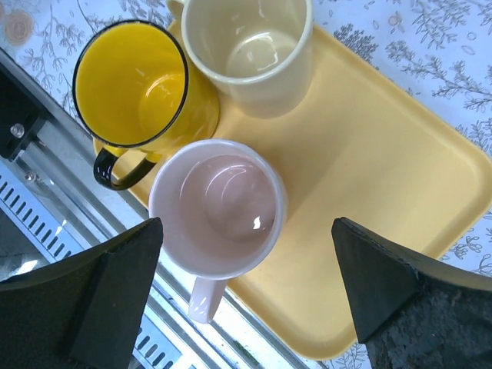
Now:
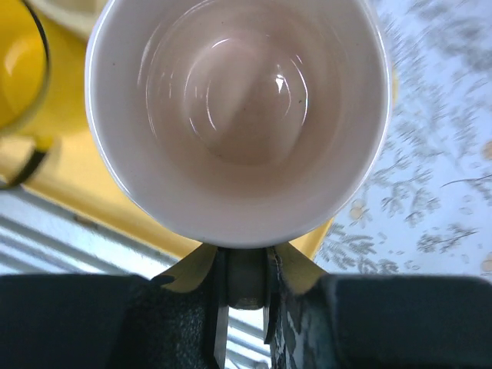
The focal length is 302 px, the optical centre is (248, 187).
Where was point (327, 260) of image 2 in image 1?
hidden
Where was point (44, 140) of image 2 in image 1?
[156, 155]
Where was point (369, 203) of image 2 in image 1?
hidden
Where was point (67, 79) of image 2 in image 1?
[190, 115]
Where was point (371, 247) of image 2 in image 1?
hidden
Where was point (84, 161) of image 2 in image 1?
hidden
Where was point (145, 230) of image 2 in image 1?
hidden
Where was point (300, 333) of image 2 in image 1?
on the gripper
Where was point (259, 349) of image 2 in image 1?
out of view
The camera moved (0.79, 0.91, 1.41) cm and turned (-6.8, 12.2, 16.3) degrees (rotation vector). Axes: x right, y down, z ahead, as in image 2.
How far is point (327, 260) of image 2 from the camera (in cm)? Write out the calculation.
Same point in image 1: hidden, so can't triangulate
Depth ≈ 27.1 cm
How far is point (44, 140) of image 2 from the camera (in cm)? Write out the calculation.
Same point in image 1: (156, 155)
Lens distortion: small
Corrected for the turn = (156, 155) rotated by (6.8, -12.2, -16.3) degrees = (67, 154)
Parallax in x = 67 − 44 = 23 px
Pixels from centre = 67 − 248 = -181 px
Depth = (focal length × move right − pixels from centre × move ahead) / parallax = (302 × 0.79 − (-181) × 1.41) / 23 = (238.58 − (-255.21)) / 23 = 493.79 / 23 = 21.5 cm
